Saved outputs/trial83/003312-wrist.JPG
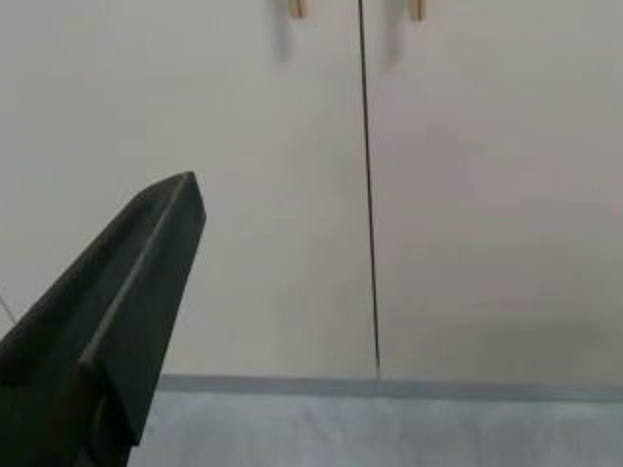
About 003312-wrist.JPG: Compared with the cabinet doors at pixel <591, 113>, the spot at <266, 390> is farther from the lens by 349 mm.
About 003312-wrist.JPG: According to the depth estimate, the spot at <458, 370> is 671 mm from the camera.
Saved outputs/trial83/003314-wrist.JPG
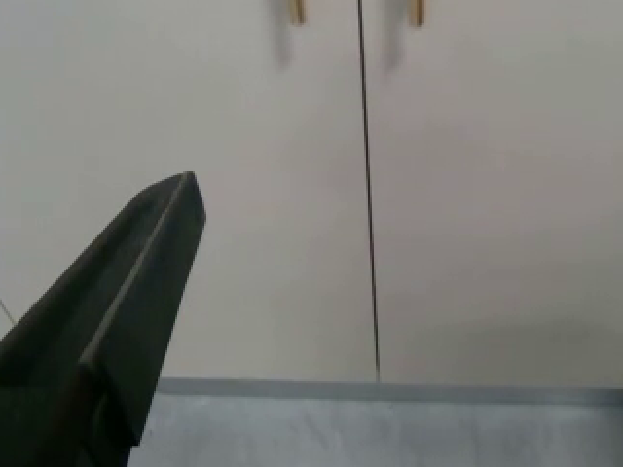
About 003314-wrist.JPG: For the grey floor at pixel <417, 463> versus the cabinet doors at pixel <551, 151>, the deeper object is the grey floor.
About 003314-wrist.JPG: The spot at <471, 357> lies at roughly 651 mm from the camera.
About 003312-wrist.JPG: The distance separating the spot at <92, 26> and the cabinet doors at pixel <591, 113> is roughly 356 mm.
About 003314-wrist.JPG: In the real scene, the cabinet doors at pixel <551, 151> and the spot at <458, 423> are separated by 401 mm, point to point.
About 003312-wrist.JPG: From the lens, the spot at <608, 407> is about 736 mm away.
